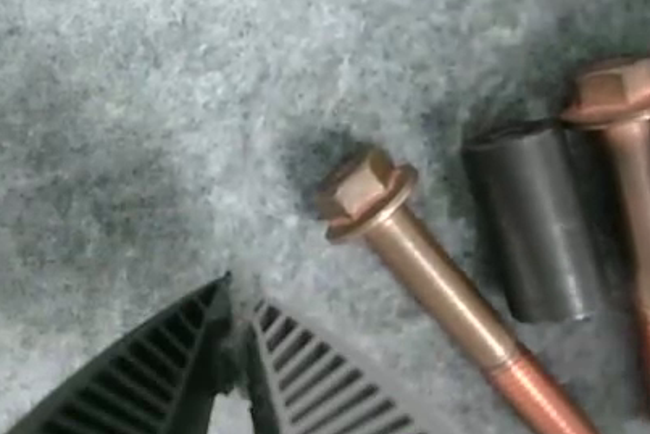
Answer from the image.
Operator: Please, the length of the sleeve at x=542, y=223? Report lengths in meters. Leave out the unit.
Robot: 0.036
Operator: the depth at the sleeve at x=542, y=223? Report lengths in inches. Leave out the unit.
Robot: 5.0
